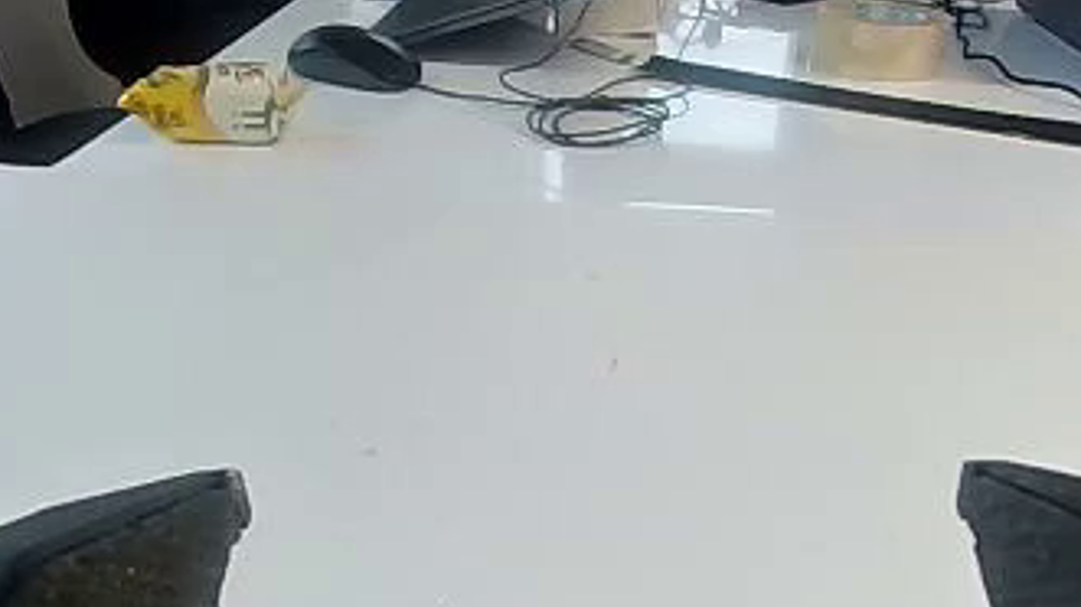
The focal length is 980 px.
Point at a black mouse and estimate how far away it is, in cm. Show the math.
Location: (347, 57)
Endpoints: (293, 45), (418, 70)
Apparent span = √((418 - 293)² + (70 - 45)²) = 127 px
True span ≈ 9.7 cm
Depth = focal length · true span / apparent span = 980 · 9.7 / 127 = 74.9 cm
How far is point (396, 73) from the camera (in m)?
0.714
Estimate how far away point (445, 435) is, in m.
0.369
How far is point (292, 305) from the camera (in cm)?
44.6
